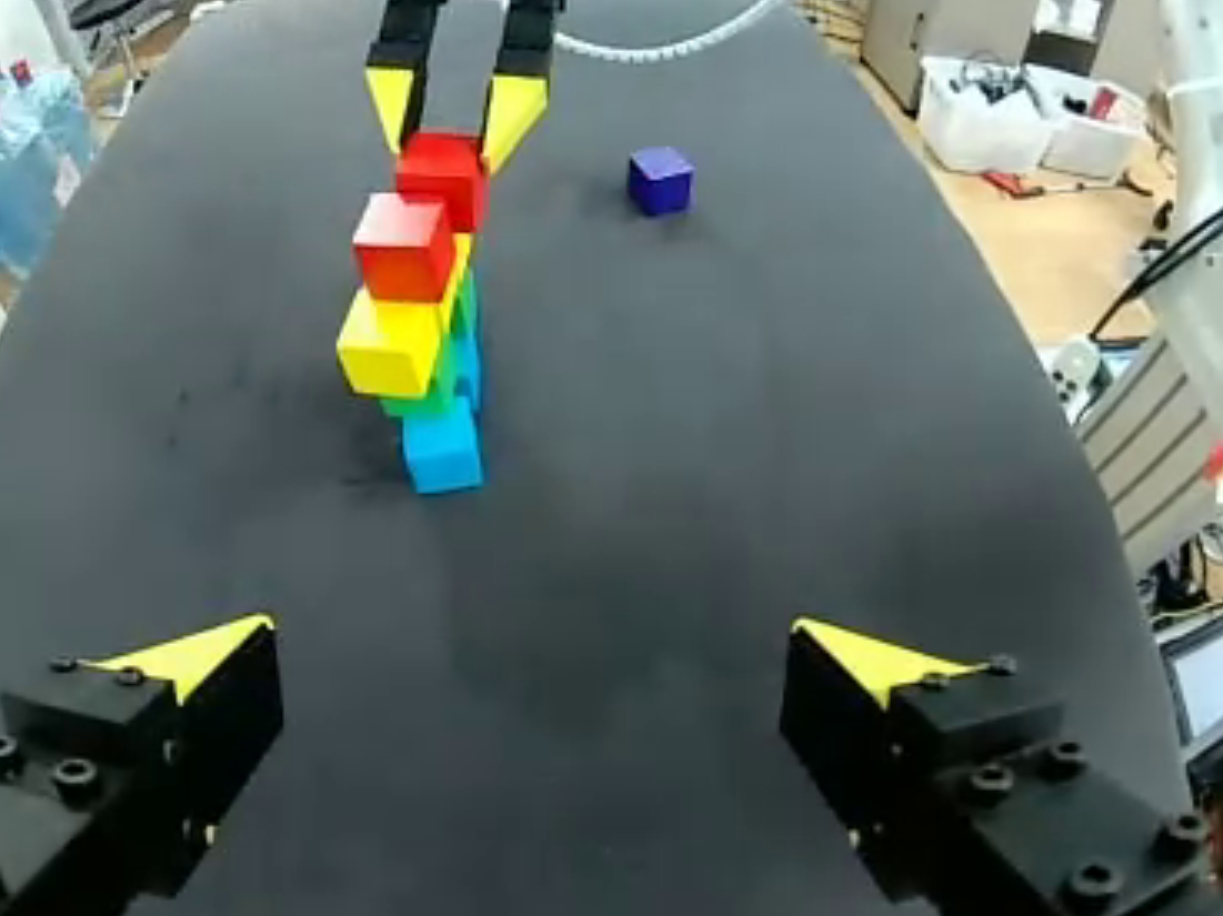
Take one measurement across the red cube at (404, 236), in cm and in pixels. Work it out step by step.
True size ≈ 3.8 cm
Opposite edges: (404, 201), (404, 301)
Apparent size = 301 − 201 = 100 px
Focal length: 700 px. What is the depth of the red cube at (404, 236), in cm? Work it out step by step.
Distance from the camera = focal length × true size / apparent size = 700 × 3.8 / 100 = 26.6 cm
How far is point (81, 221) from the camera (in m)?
0.47
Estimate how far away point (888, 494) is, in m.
0.30
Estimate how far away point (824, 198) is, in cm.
43.2
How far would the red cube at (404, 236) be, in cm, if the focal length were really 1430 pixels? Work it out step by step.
Distance from the camera = focal length × true size / apparent size = 1430 × 3.8 / 100 = 54.3 cm
